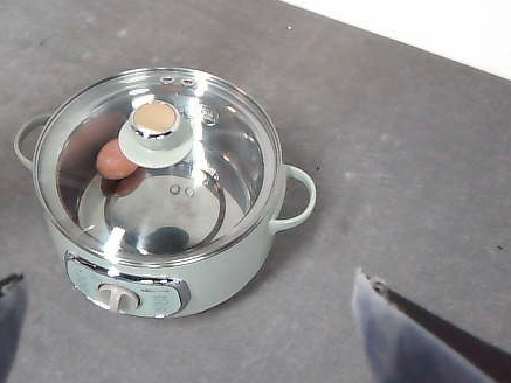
- L/R offset to the egg at 115,167 from the tips? Answer in metres.
- left by 0.092 metres
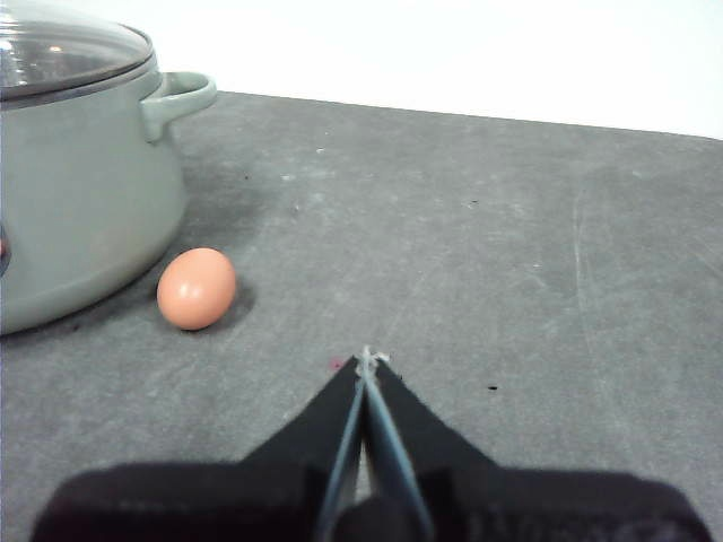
- L/R offset to the lid from the tips? Answer in metres.
- left by 0.230 metres
